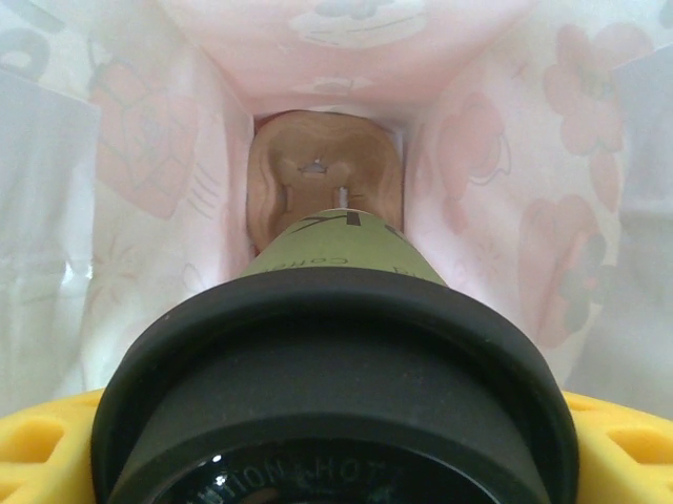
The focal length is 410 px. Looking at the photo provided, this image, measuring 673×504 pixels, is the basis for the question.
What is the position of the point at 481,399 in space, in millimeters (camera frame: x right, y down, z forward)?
(21, 22, 61)

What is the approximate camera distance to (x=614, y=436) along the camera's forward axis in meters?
0.067

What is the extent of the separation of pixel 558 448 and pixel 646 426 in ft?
0.062

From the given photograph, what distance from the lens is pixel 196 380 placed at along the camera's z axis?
0.062 m

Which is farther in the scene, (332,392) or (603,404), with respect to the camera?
(603,404)

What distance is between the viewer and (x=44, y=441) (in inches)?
2.59

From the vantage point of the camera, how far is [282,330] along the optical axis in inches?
2.52

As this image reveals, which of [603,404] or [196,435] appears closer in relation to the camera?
[196,435]

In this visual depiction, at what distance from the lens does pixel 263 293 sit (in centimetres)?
6.2

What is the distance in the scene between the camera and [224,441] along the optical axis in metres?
0.053

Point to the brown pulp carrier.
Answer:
(324, 173)

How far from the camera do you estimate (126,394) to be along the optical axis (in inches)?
2.62

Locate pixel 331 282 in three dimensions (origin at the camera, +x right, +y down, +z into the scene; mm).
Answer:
(-1, 5, 62)

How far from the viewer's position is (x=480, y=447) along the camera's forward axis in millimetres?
53

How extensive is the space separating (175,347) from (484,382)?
49mm

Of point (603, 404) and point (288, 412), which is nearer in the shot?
point (288, 412)

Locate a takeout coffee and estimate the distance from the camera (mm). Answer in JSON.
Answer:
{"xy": [337, 252], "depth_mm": 93}

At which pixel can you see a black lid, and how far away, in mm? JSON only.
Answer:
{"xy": [334, 357], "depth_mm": 58}

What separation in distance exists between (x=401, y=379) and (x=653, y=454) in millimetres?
43
